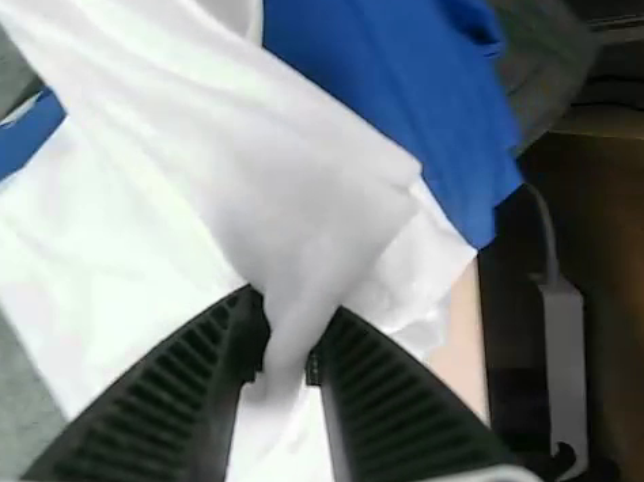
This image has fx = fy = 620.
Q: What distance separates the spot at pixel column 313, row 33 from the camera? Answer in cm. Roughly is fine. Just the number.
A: 18
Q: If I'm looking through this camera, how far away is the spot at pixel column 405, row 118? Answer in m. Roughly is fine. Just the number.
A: 0.18
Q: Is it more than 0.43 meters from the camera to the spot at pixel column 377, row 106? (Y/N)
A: N
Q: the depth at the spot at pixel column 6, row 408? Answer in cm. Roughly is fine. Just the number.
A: 29
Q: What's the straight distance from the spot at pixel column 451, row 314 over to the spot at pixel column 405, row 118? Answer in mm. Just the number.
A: 112
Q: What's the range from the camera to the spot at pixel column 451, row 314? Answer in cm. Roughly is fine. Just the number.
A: 27
